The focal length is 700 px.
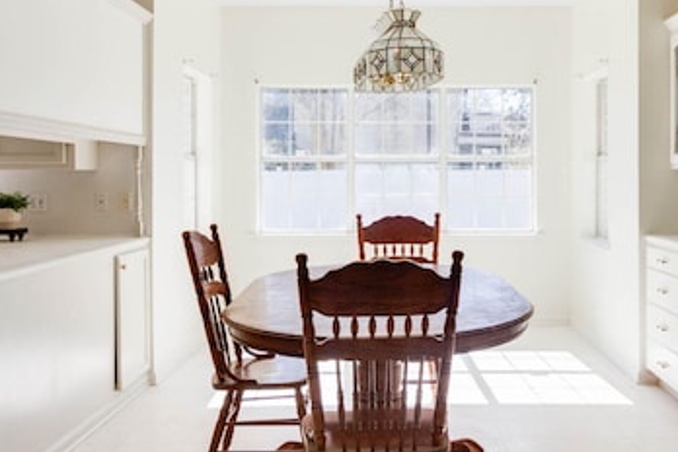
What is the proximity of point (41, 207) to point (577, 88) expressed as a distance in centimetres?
400

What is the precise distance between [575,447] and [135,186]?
286 centimetres

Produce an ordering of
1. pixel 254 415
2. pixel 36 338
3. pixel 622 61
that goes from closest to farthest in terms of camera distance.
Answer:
pixel 36 338 → pixel 254 415 → pixel 622 61

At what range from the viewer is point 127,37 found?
409 cm

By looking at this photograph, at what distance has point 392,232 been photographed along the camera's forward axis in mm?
4281

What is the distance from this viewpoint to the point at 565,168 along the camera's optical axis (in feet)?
18.7

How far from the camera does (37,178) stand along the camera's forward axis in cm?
436

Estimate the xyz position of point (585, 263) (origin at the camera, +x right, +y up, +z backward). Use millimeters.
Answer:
(1918, -295, -5330)

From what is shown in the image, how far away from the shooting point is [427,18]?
573cm

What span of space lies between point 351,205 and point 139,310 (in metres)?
2.21

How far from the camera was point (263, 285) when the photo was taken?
3222 mm

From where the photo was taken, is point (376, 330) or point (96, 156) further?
point (96, 156)

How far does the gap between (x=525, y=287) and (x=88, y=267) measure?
11.5 feet

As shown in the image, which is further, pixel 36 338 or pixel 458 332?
pixel 36 338

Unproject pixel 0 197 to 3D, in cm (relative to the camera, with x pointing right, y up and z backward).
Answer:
(-184, 16, -406)

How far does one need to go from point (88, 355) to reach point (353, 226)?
269 cm

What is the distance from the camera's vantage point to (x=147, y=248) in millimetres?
4308

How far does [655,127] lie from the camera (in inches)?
164

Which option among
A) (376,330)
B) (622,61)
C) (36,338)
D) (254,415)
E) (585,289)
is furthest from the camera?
(585,289)

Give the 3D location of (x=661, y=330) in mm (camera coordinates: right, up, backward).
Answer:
(1862, -602, -3938)

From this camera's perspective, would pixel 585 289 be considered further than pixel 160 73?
Yes

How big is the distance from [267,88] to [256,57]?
27 centimetres

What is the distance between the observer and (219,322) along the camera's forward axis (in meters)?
3.11
